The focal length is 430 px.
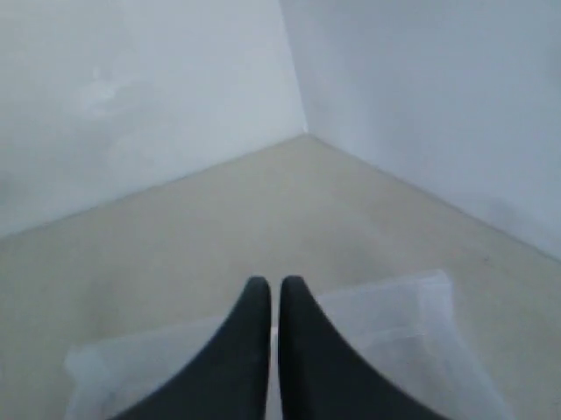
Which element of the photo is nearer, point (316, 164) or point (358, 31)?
point (358, 31)

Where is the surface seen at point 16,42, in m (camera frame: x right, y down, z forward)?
(-0.422, -0.243, 0.700)

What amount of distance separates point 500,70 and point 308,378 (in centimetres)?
45.0

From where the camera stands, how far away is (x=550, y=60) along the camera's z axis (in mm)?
384

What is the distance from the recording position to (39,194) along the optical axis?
805 millimetres

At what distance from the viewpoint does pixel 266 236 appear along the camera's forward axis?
63.1cm

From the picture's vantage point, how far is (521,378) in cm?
35.6

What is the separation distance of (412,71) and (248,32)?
387 mm

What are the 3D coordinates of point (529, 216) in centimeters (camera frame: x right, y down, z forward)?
(27.4, 2.6, 47.9)

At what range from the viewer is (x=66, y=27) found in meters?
0.717

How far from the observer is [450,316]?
40.5cm

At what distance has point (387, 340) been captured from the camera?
414mm

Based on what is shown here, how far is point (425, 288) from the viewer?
1.272 feet

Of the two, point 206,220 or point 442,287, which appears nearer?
point 442,287

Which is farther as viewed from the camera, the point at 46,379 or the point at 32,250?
the point at 32,250

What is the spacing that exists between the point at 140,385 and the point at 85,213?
50.4 centimetres

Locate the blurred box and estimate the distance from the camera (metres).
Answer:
[394,323], 0.422 metres

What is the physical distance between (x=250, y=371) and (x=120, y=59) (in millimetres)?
790
